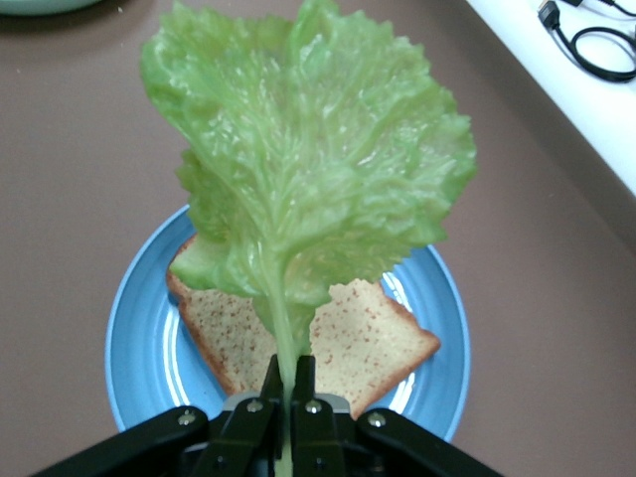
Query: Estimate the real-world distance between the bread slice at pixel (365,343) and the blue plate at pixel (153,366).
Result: 11.5 centimetres
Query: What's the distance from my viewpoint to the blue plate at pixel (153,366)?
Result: 20.5 centimetres
